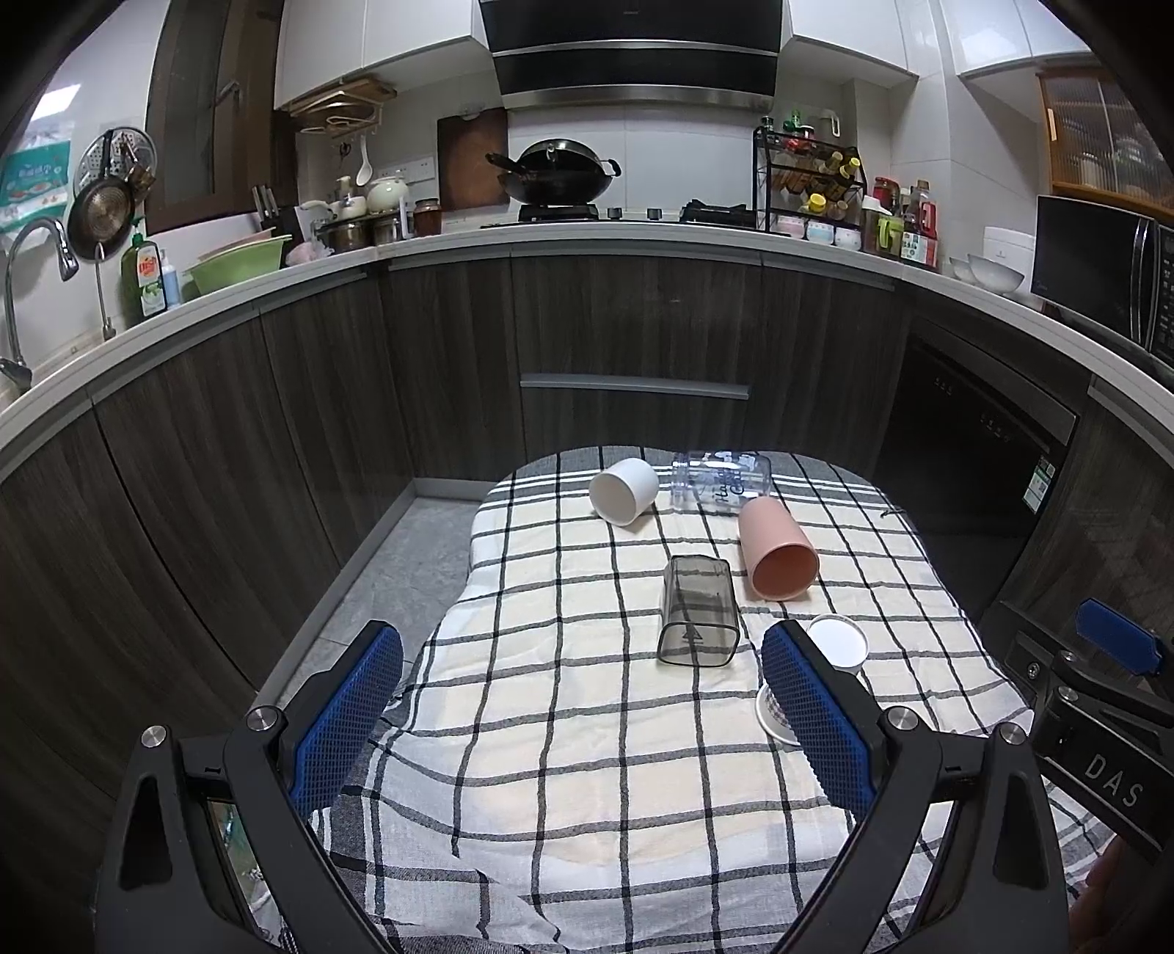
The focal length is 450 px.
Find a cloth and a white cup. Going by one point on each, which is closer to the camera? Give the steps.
Cloth: pixel (588, 771), depth ≈ 29.1 cm
White cup: pixel (624, 490), depth ≈ 51.2 cm
Compare the depths: 29.1 < 51.2
Closer to the camera: cloth
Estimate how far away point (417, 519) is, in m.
1.371
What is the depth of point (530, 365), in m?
1.131
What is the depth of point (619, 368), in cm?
110.3
